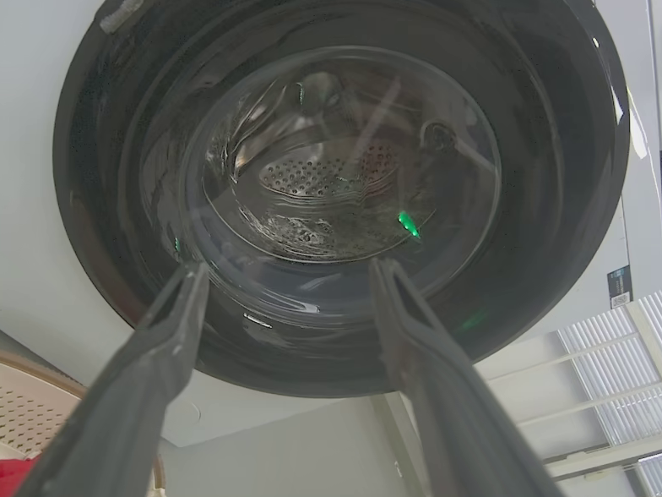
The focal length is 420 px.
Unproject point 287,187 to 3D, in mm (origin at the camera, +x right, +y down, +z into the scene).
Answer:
(-47, -66, 443)

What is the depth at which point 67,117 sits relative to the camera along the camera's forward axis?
30.7cm

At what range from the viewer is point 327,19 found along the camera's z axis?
0.30 meters

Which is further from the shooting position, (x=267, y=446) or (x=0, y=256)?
(x=267, y=446)

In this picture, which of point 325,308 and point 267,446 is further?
point 267,446

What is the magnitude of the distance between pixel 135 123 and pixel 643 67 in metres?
0.43

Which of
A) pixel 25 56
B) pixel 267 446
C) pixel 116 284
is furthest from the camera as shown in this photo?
pixel 267 446

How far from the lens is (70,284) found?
45.6 cm

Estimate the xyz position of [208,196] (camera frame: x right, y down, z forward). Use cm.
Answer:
(-12.7, -5.4, 42.1)

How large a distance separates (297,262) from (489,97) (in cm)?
28.6

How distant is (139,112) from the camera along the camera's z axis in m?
0.32

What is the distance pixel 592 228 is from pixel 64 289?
56.1 centimetres

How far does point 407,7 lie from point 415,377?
293 mm

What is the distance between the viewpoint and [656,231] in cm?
48.4

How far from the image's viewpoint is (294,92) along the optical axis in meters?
0.37

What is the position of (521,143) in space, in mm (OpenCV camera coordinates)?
(162, -90, 364)

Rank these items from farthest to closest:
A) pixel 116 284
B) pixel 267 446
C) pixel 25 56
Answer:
pixel 267 446 > pixel 116 284 > pixel 25 56

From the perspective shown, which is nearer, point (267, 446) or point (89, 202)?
point (89, 202)

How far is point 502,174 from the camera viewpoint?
38.9cm

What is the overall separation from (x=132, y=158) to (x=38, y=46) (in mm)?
110

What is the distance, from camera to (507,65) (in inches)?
12.62

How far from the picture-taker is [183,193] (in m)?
0.40

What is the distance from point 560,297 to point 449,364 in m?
0.43
